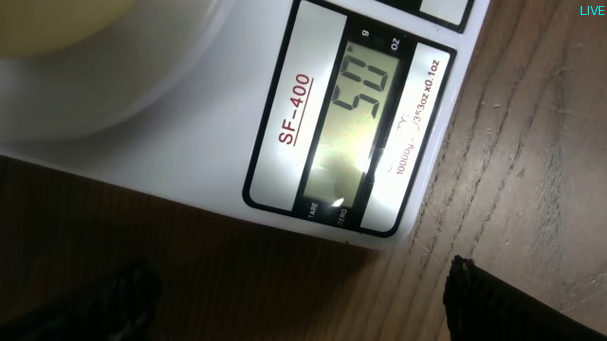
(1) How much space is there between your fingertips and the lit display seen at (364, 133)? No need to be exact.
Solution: approx. 5 centimeters
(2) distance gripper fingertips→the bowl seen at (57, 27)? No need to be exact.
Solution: approx. 9 centimeters
